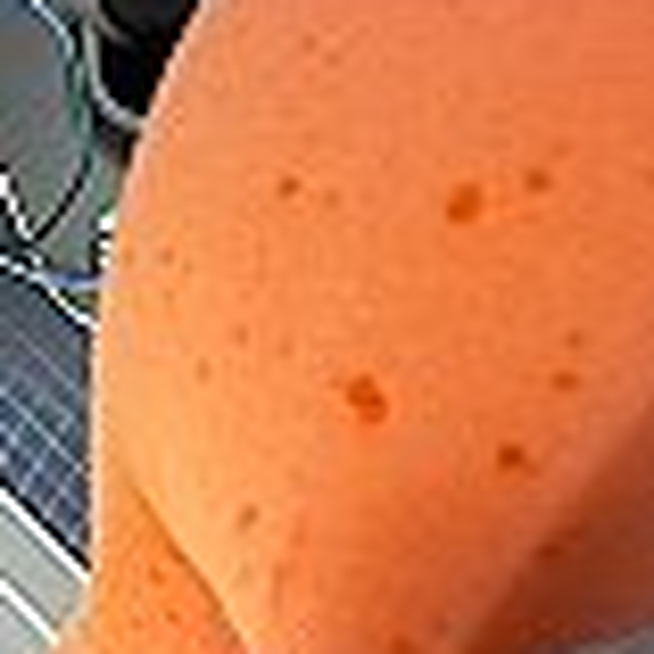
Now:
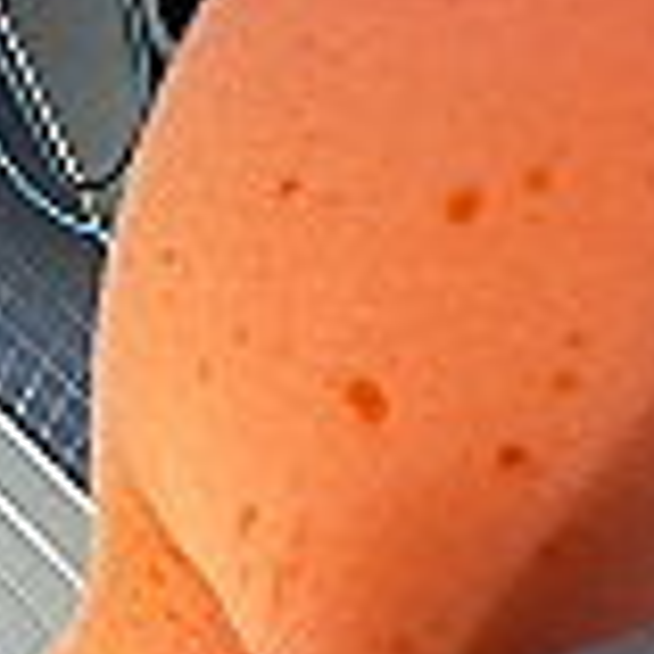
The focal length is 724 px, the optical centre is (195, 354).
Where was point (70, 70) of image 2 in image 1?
[18, 122]
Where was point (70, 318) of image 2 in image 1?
[28, 351]
